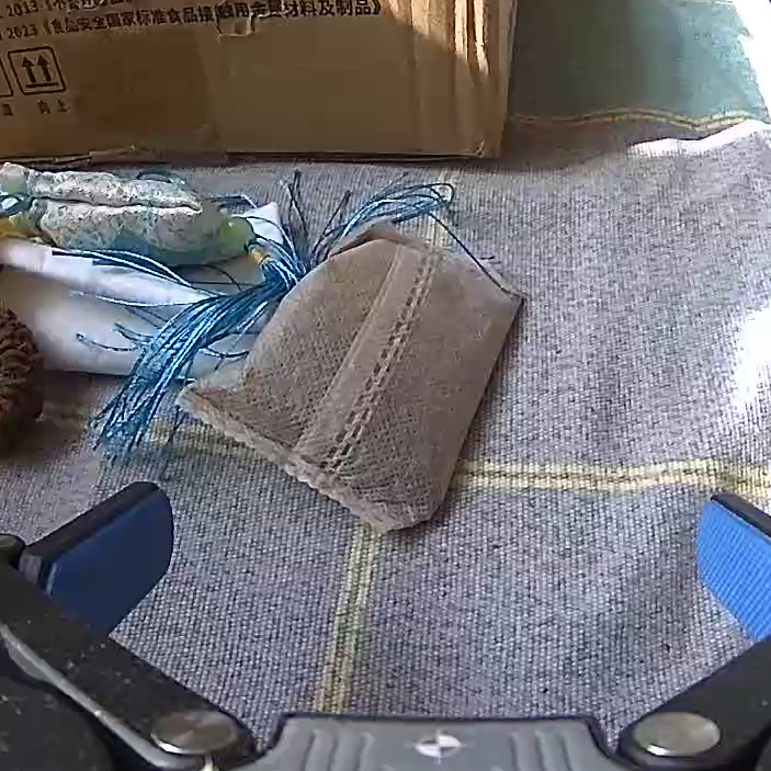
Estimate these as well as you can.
Input: Is the grey fabric pouch near (364, 383) narrow enough to fit between fingers with a 8.1 centimetres opening? Reply YES or NO.
Output: YES.
Input: Moving the grey fabric pouch near (364, 383) toward the cardboard box near (340, 1): up or down, as seen in the picture?
Output: up
